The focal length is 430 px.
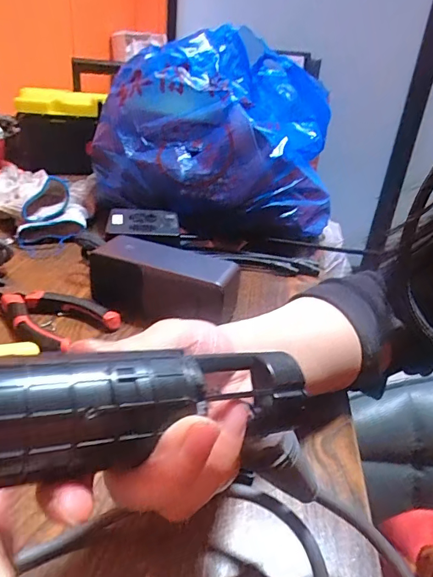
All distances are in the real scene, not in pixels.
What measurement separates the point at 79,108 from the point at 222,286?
510mm

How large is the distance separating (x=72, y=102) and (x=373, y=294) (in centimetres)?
59.7

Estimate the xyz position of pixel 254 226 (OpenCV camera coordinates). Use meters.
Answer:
(0.045, -0.074, 0.520)

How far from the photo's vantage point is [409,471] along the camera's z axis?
1.718 feet

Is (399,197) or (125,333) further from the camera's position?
(399,197)

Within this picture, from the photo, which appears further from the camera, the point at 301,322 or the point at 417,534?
the point at 417,534

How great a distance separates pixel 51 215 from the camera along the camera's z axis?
534mm

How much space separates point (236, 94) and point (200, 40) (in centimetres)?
8.4

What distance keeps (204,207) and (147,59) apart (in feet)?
0.64

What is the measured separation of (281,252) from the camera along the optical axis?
1.799 ft

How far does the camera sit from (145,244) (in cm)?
41.3

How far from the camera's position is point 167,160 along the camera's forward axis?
1.686ft

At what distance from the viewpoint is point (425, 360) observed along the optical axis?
34.9 centimetres

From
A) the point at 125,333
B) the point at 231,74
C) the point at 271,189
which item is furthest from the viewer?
the point at 231,74

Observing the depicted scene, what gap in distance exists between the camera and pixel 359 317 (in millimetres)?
305

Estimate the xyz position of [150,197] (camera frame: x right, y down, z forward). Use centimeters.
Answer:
(-7.8, -10.8, 51.4)

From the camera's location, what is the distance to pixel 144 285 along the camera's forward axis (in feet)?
1.25

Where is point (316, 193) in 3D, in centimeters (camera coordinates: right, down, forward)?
(12.8, -12.2, 55.6)

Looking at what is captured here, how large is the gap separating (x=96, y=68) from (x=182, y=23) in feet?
4.39

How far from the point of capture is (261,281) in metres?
0.49

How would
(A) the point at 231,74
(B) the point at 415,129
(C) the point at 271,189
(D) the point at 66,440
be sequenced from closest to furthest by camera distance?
(D) the point at 66,440 < (C) the point at 271,189 < (A) the point at 231,74 < (B) the point at 415,129

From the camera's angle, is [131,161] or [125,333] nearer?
[125,333]

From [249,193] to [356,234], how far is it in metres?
1.60
